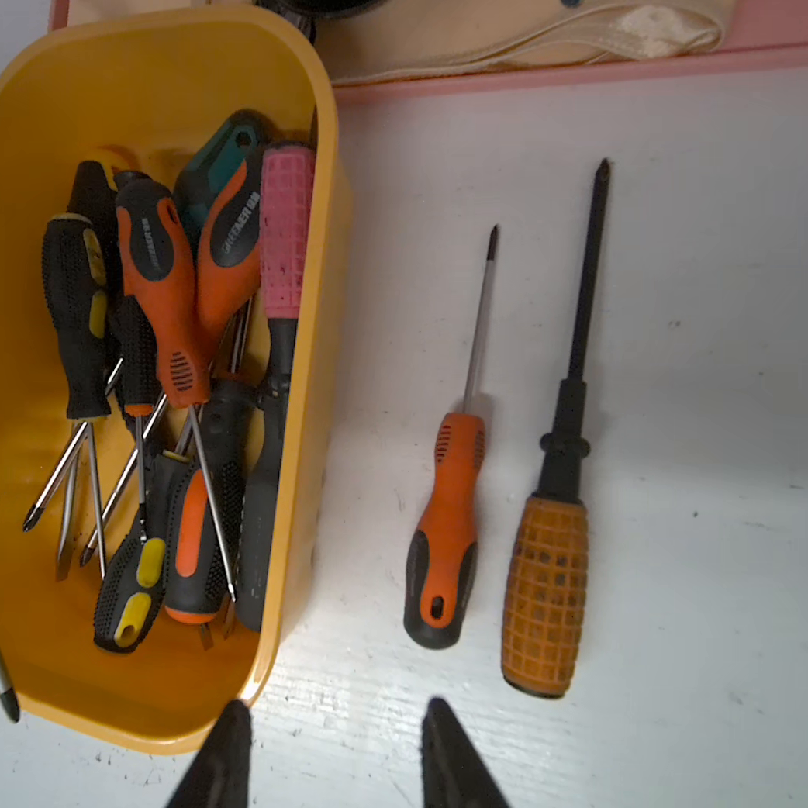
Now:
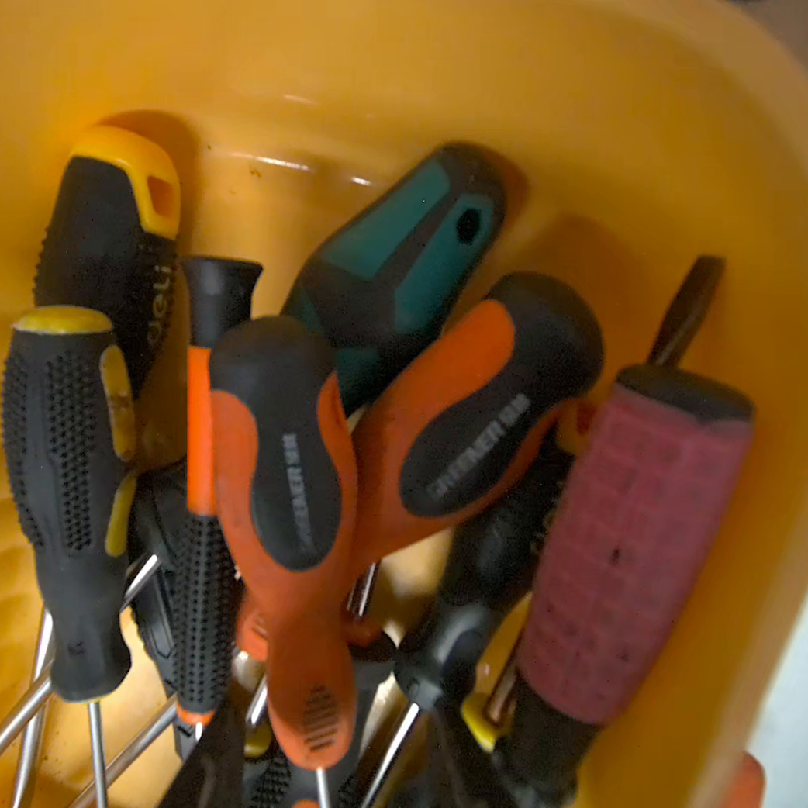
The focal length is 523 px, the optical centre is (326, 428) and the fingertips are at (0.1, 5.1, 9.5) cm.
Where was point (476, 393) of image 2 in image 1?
[235, 195]
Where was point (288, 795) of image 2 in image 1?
[191, 474]
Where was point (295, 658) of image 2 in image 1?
[164, 338]
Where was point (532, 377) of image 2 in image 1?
[257, 181]
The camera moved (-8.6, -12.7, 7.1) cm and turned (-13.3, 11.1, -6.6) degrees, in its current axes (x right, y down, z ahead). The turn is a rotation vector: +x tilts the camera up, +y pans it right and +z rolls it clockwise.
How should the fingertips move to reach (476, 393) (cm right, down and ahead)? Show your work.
Same point in image 1: (235, 195)
Lens distortion: small
Without the rotation = (235, 195) rotated by (13.3, -11.1, 6.6) degrees = (144, -8)
Shift in y = -8 - 393 = -401 px
Pixels from centre = -8 - 428 = -436 px
Depth = (focal length * move down - pixels from centre * move ahead) / shift = (523 * (-12.7) - (-436) * 7.1) / (-401) = (-6642.1 - (-3095.6)) / (-401) = -3546.5 / (-401) = 8.8 cm
Right of the camera = (x - centre x) * depth / focal length = (476 - 326) * 8.8 / 523 = 2.5 cm
Down from the camera = (y - centre y) * depth / focal length = (393 - 428) * 8.8 / 523 = -0.6 cm
Offset = (right, down, depth) - fingertips = (2.5, -0.6, 8.8) - (0.1, 5.1, 9.5) = (2.4, -5.7, -0.7) cm
Between the fingers? no
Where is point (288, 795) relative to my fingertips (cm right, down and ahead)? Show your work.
Same point in image 1: (191, 474)
Lens distortion: small
Without the rotation = (191, 474) rotated by (13.3, -11.1, 6.6) degrees = (76, 327)
Shift in y = 327 - 795 = -468 px
Pixels from centre = 327 - 428 = -101 px
Depth = (focal length * move down - pixels from centre * move ahead) / shift = (523 * (-12.7) - (-101) * 7.1) / (-468) = (-6642.1 - (-717.1)) / (-468) = -5925 / (-468) = 12.7 cm
Right of the camera ≈ -0.9 cm
Down from the camera ≈ 8.4 cm
Offset = (right, down, depth) - fingertips = (-0.9, 8.4, 12.7) - (0.1, 5.1, 9.5) = (-1.0, 3.3, 3.2) cm
Between the fingers? no
